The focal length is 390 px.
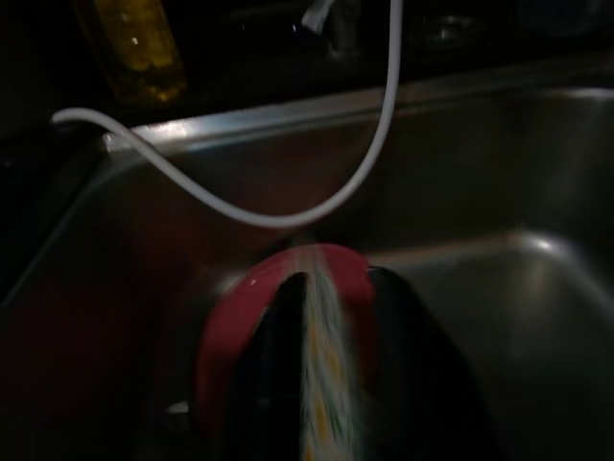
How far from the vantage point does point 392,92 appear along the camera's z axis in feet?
1.11

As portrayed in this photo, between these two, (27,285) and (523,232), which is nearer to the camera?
(27,285)

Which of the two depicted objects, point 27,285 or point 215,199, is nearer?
point 27,285

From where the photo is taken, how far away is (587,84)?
0.34m

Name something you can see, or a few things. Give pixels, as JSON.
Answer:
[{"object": "flowered plate", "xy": [325, 364]}]

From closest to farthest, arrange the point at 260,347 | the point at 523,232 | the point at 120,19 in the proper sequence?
the point at 260,347, the point at 120,19, the point at 523,232

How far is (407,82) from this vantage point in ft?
1.16

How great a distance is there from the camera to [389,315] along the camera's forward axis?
3.18 inches

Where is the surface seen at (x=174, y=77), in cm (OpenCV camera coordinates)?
(-13.0, -14.2, 37.2)

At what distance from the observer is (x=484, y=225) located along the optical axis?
423 mm

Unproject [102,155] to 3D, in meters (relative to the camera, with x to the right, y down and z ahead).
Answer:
(-0.191, -0.064, 0.355)

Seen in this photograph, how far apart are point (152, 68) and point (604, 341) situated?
486 mm

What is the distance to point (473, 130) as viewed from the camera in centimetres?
36.5

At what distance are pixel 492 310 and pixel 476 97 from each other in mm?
215

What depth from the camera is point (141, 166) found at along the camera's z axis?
34.6 centimetres

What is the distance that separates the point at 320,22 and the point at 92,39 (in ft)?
0.70

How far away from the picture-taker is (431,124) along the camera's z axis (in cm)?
36.0

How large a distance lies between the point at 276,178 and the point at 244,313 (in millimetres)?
144
